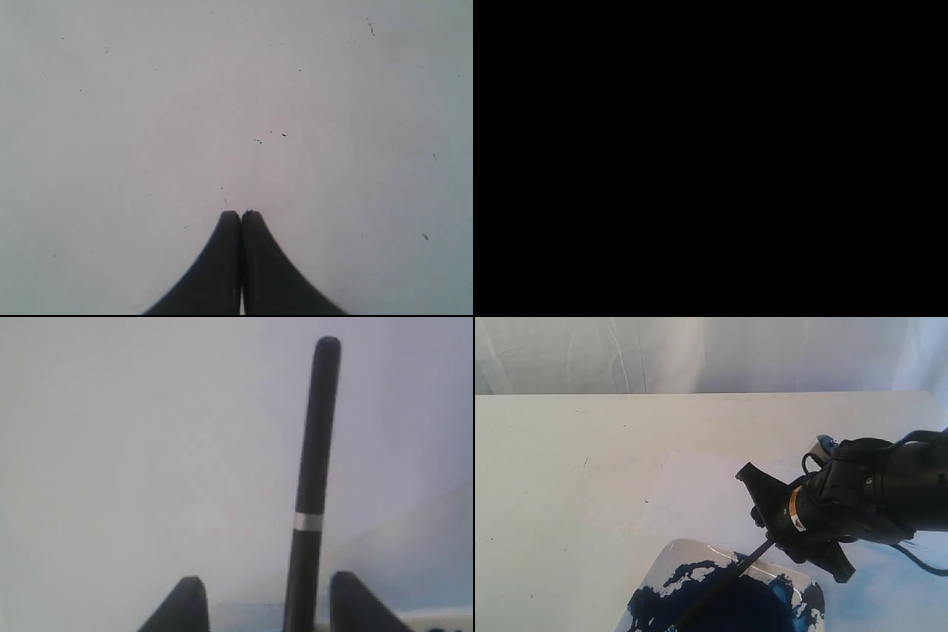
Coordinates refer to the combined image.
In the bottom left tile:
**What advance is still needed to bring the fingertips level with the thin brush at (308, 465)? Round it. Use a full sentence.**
Ignoring sideways offset, the thin brush at (308, 465) is ahead of the fingertips along the gripper's axis by 5cm.

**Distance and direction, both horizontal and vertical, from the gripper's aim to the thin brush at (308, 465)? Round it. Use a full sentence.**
The end effector points straight at the thin brush at (308, 465) after shifting 2cm to the right and 2cm up.

